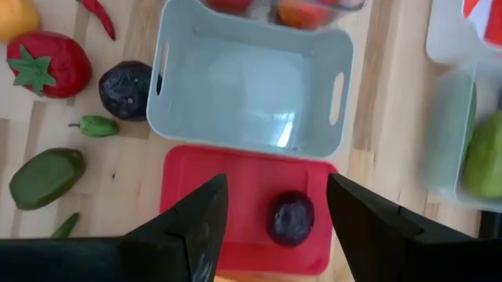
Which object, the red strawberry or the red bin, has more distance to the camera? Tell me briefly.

It would be the red bin.

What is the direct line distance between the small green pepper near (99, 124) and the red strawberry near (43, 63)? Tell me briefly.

Around 0.076 m.

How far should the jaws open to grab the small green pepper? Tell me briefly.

My estimate is 0.025 m.

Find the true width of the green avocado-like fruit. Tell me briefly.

Something like 0.048 m.

